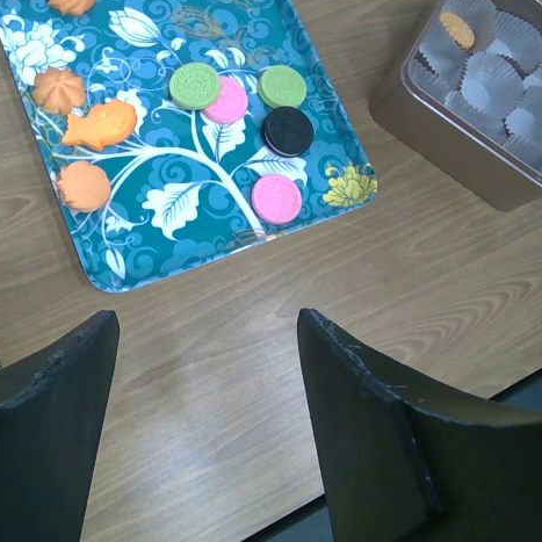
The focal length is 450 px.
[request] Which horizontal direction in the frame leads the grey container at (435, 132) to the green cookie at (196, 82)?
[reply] left
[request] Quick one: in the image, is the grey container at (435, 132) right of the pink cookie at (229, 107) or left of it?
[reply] right
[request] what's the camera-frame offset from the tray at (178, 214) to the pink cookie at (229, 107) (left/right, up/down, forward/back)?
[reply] right: 1.7 in, up: 3.8 in, forward: 1.0 in
